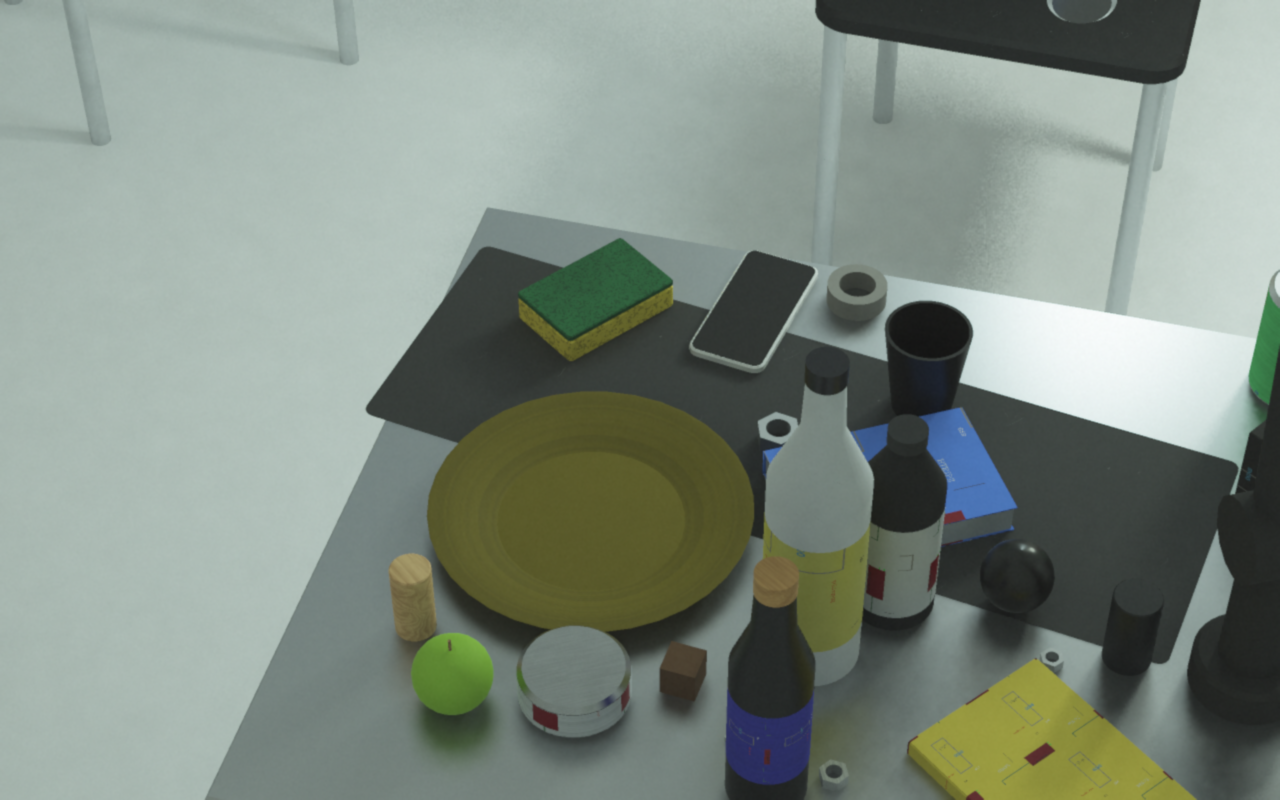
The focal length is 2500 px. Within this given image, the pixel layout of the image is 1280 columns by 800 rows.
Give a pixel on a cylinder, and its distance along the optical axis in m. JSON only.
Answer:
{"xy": [412, 597], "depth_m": 1.867}

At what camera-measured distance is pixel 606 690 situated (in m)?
1.82

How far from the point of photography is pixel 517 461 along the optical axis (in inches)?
79.83

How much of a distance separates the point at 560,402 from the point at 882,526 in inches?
13.63

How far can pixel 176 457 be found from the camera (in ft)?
10.05

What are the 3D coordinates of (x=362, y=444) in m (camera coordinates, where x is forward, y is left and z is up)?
(3.079, 0.342, -0.055)

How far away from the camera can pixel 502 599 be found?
1912 millimetres

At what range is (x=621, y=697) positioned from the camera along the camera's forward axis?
1830 mm

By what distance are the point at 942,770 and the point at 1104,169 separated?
1797 millimetres

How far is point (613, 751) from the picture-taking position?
1.83 m

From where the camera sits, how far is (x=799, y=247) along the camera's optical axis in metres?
3.33

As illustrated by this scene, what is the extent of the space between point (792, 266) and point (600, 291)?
0.18m

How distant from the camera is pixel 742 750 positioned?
1742 mm

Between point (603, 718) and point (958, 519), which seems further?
point (958, 519)

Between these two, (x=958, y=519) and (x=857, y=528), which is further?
(x=958, y=519)

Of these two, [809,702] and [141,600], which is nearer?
[809,702]

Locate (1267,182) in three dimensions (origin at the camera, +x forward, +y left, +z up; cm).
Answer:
(342.3, -86.0, 29.8)

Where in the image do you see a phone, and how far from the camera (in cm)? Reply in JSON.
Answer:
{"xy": [753, 311], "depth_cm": 215.2}

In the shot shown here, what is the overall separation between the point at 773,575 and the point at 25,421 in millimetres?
1699
